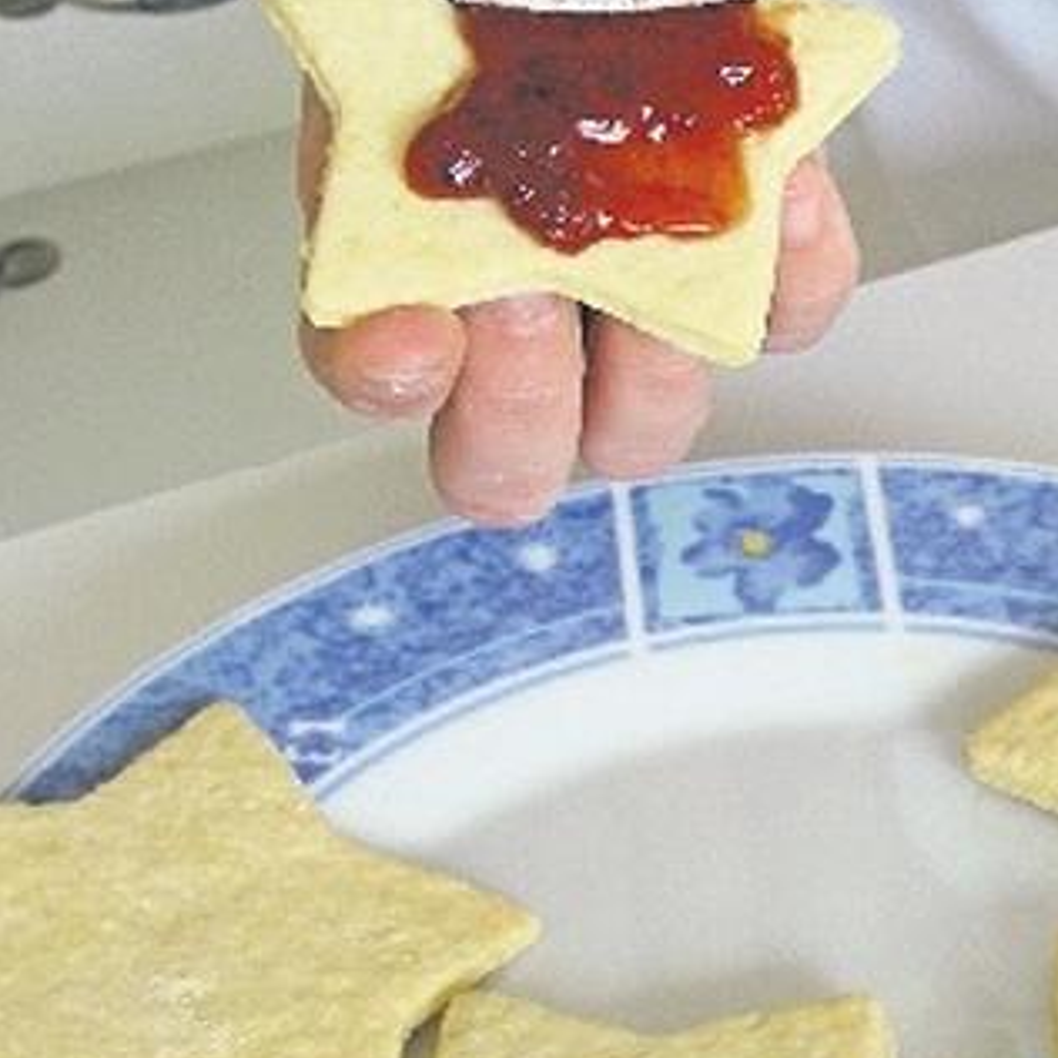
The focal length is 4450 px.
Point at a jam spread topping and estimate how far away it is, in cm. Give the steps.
Location: (607, 118)
Edges: (406, 152), (795, 92)
Span in pixels = √((795 - 406)² + (152 - 92)²) = 394 px
Actual span ≈ 5.8 cm
Depth = focal length × actual span / span in pixels = 4450 × 5.8 / 394 = 65.5 cm
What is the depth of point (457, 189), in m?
0.645
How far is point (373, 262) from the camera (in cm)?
63.9
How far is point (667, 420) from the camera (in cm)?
68.9
